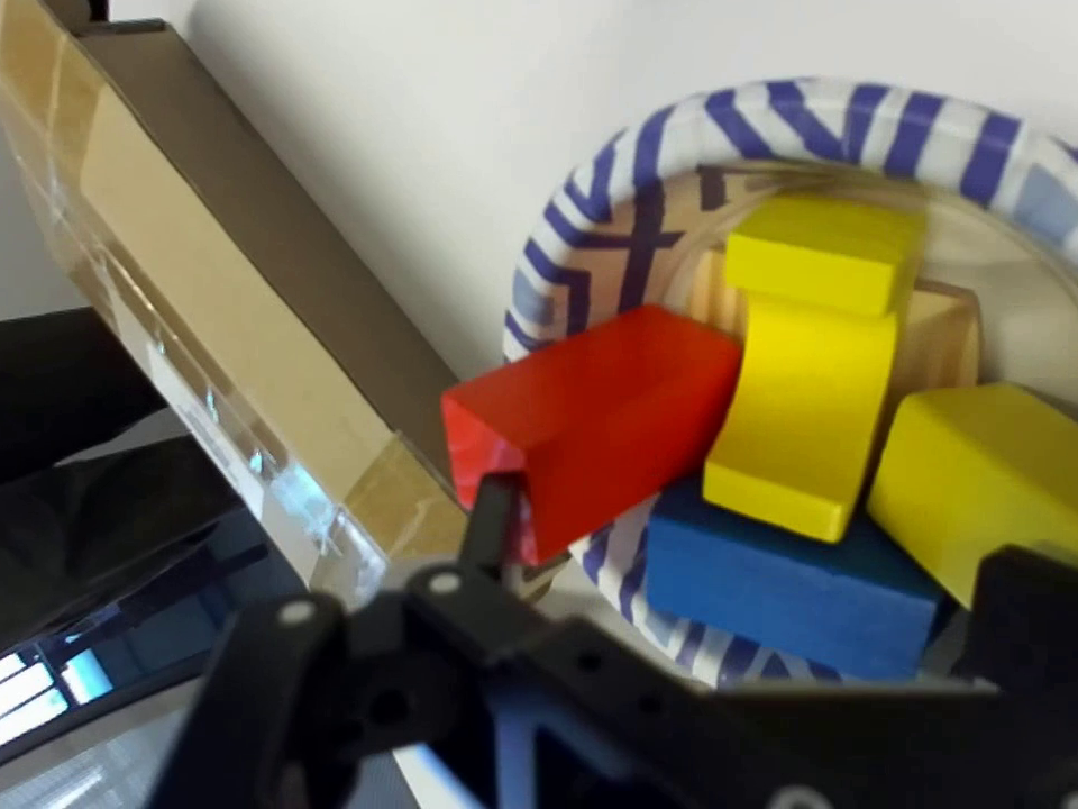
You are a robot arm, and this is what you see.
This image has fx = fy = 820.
1. Quick question, how long is the red block at x=594, y=417? Roughly is fine.
3 in
2. Who is nearer to the camera, the blue block at x=779, y=597 or the patterned bowl?
The patterned bowl
3. Would the red block at x=594, y=417 go between two walls 2 in apart? Answer yes or no.
Yes
4. Pick the farther one: the yellow block at x=1043, y=484 or the red block at x=594, y=417.
The red block
